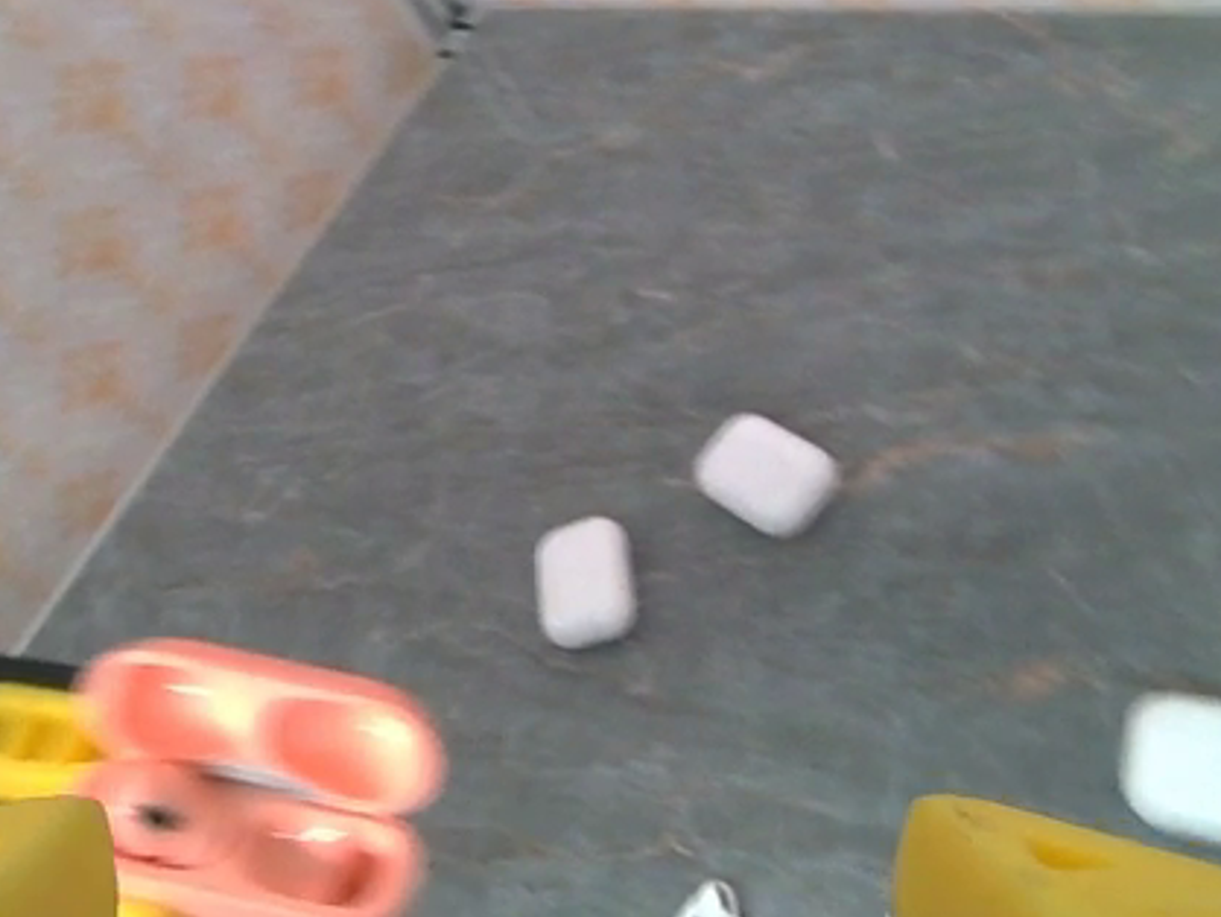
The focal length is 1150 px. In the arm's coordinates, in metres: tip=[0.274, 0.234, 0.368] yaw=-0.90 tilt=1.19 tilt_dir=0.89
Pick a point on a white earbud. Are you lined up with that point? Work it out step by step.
White earbud: pixel (705, 915)
Going straight down, the gripper lands: below the picture
Gap right in the picture: about -0.103 m
Gap up in the picture: about 0.089 m
Picture right, in the arm's axes = (cos(yaw), sin(yaw)) = (cos(-0.90), sin(-0.90)) = (0.622, -0.783)
Picture up, in the arm's axes = (-sin(yaw), cos(yaw)) = (0.783, 0.622)
Move = gap right * picture right + gap up * picture up = -0.103 * (0.622, -0.783) + 0.089 * (0.783, 0.622) = (0.006, 0.136) m
Target = tip + move = (0.274, 0.234) + (0.006, 0.136) = (0.280, 0.370) m
Distance to move = sqrt(0.006^2 + 0.136^2) = 0.136 m
Lined up (within 0.02 m)? 0.136 >= 0.02, so no
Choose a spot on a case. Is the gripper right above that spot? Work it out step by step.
Case: pixel (270, 836)
Going straight down, the gripper lands: below the picture
Gap right in the picture: about -0.083 m
Gap up in the picture: about 0.035 m
Picture right, in the arm's axes = (cos(yaw), sin(yaw)) = (cos(-0.90), sin(-0.90)) = (0.622, -0.783)
Picture up, in the arm's axes = (-sin(yaw), cos(yaw)) = (0.783, 0.622)
Move = gap right * picture right + gap up * picture up = -0.083 * (0.622, -0.783) + 0.035 * (0.783, 0.622) = (-0.024, 0.087) m
Target = tip + move = (0.274, 0.234) + (-0.024, 0.087) = (0.250, 0.321) m
Distance to move = sqrt((-0.024)^2 + 0.087^2) = 0.090 m
Lined up (within 0.02 m)? 0.090 >= 0.02, so no
